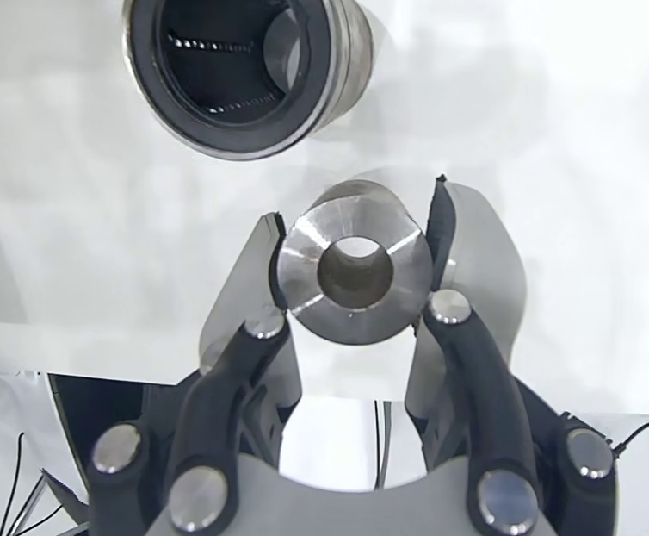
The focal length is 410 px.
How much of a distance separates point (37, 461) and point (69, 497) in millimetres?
82

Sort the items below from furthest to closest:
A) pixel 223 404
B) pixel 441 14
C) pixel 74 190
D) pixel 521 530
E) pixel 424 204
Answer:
1. pixel 74 190
2. pixel 424 204
3. pixel 441 14
4. pixel 223 404
5. pixel 521 530

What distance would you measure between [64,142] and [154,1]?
128 mm

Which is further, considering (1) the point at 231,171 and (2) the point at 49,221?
(2) the point at 49,221

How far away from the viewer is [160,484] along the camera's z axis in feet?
0.26

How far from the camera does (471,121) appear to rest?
142 millimetres

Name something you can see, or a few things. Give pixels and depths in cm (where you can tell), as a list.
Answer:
- bearing (238, 37): 13.0 cm
- steel bush (355, 274)

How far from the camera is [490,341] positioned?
8.3cm

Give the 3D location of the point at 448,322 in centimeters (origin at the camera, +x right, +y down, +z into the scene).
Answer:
(2.5, 1.1, 8.6)

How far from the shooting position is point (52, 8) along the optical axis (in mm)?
162

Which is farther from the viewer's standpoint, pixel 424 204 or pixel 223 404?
pixel 424 204

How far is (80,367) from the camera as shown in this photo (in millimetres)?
253

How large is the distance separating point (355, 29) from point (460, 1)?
0.163 ft

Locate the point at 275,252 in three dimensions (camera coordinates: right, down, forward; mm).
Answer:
(-14, -4, 114)

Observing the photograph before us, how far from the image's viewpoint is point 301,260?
0.348 feet

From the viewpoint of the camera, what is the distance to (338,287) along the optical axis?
107 mm

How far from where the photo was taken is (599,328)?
167 mm

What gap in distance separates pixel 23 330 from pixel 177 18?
0.23 meters
